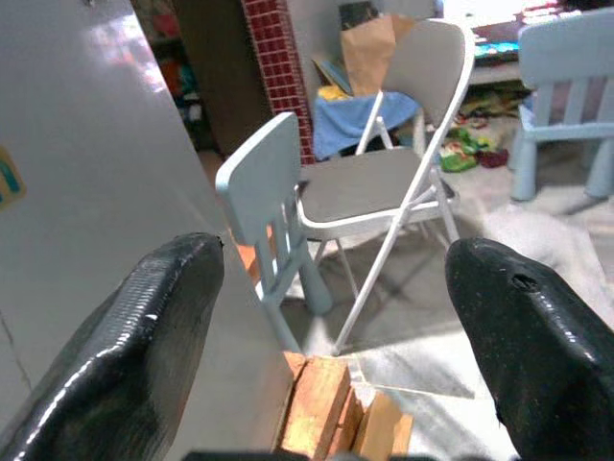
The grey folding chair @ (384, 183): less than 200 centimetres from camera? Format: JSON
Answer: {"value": true}
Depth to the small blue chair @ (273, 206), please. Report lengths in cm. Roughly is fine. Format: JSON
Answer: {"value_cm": 86}
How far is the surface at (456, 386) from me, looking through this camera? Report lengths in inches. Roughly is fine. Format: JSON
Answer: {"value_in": 35}
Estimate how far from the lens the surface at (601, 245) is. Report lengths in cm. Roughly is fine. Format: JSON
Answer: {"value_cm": 115}
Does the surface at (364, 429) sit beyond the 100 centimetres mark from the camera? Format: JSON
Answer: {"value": false}
